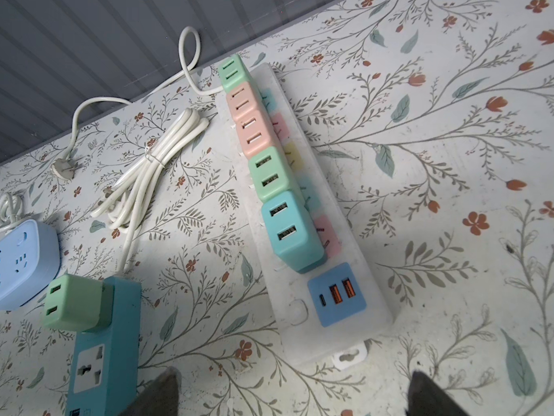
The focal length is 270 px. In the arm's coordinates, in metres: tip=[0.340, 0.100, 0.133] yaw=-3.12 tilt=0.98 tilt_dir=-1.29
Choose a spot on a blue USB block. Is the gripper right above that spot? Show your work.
Blue USB block: at (336, 294)
Where the gripper would land: (351, 381)
Error right in the image ≈ 0.000 m
Error up in the image ≈ 0.052 m
Image right, in the arm's axes = (cos(yaw), sin(yaw)) = (cos(-3.12), sin(-3.12)) = (-1.000, -0.022)
Image up, in the arm's axes = (-sin(yaw), cos(yaw)) = (0.022, -1.000)
Move = error right × image right + error up × image up = 0.000 × (-1.000, -0.022) + 0.052 × (0.022, -1.000) = (0.001, -0.052) m
New position = tip + move = (0.340, 0.100) + (0.001, -0.052) = (0.341, 0.048) m
Length of the move = √(0.001² + (-0.052)²) = 0.052 m
Lined up (within 0.02 m)? 0.052 ≥ 0.02, so no
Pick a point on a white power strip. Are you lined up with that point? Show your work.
White power strip: at (338, 331)
Where the gripper would land: (351, 381)
Error right in the image ≈ 0.000 m
Error up in the image ≈ 0.028 m
Image right, in the arm's axes = (cos(yaw), sin(yaw)) = (cos(-3.12), sin(-3.12)) = (-1.000, -0.022)
Image up, in the arm's axes = (-sin(yaw), cos(yaw)) = (0.022, -1.000)
Move = error right × image right + error up × image up = 0.000 × (-1.000, -0.022) + 0.028 × (0.022, -1.000) = (0.001, -0.028) m
New position = tip + move = (0.340, 0.100) + (0.001, -0.028) = (0.341, 0.072) m
Length of the move = √(0.001² + (-0.028)²) = 0.028 m
Lined up (within 0.02 m)? 0.028 ≥ 0.02, so no
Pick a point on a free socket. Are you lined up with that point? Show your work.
Free socket: at (88, 369)
Where the gripper would land: (351, 381)
Error right in the image ≈ -0.241 m
Error up in the image ≈ 0.009 m
Image right, in the arm's axes = (cos(yaw), sin(yaw)) = (cos(-3.12), sin(-3.12)) = (-1.000, -0.022)
Image up, in the arm's axes = (-sin(yaw), cos(yaw)) = (0.022, -1.000)
Move = error right × image right + error up × image up = -0.241 × (-1.000, -0.022) + 0.009 × (0.022, -1.000) = (0.241, -0.004) m
New position = tip + move = (0.340, 0.100) + (0.241, -0.004) = (0.581, 0.096) m
Length of the move = √(0.241² + (-0.004)²) = 0.241 m
Lined up (within 0.02 m)? 0.241 ≥ 0.02, so no
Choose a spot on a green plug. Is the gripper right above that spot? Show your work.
Green plug: at (72, 303)
Where the gripper would land: (351, 381)
Error right in the image ≈ -0.222 m
Error up in the image ≈ 0.057 m
Image right, in the arm's axes = (cos(yaw), sin(yaw)) = (cos(-3.12), sin(-3.12)) = (-1.000, -0.022)
Image up, in the arm's axes = (-sin(yaw), cos(yaw)) = (0.022, -1.000)
Move = error right × image right + error up × image up = -0.222 × (-1.000, -0.022) + 0.057 × (0.022, -1.000) = (0.223, -0.052) m
New position = tip + move = (0.340, 0.100) + (0.223, -0.052) = (0.563, 0.048) m
Length of the move = √(0.223² + (-0.052)²) = 0.229 m
Lined up (within 0.02 m)? 0.229 ≥ 0.02, so no
